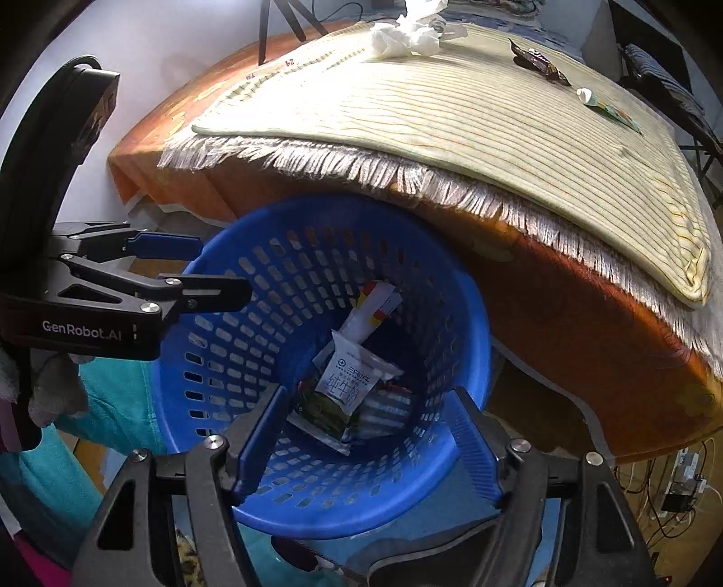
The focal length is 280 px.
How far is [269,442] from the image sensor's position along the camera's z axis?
0.08 meters

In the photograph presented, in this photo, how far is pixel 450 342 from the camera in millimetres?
204

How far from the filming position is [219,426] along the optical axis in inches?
8.51

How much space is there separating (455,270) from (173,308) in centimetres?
15.5

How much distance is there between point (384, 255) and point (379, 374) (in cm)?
14.7

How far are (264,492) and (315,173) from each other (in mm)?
225

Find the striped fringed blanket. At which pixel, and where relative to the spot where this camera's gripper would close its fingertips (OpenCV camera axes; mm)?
(475, 121), offset (75, -169, 17)

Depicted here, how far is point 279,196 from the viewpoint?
0.23 metres

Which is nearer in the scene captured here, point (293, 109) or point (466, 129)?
point (466, 129)

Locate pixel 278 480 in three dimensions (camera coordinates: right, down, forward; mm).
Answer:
(-74, 145, 202)

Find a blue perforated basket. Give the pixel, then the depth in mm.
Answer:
(235,342), 283 mm

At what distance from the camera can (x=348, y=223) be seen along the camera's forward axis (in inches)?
8.70

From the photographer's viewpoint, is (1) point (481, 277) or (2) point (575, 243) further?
(1) point (481, 277)

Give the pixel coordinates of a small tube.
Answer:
(604,105)

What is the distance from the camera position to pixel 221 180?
0.24 m

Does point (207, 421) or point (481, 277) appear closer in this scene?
point (481, 277)

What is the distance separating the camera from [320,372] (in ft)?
1.15

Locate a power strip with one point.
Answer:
[677,479]

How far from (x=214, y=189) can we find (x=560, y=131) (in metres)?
0.35

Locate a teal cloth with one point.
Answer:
(112, 389)

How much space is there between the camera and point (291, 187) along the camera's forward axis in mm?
212

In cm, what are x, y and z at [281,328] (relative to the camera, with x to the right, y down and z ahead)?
(-10.7, 1.9, 35.2)

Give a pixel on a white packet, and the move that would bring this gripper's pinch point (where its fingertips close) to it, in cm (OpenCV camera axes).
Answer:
(372, 311), offset (0.8, -3.9, 18.7)
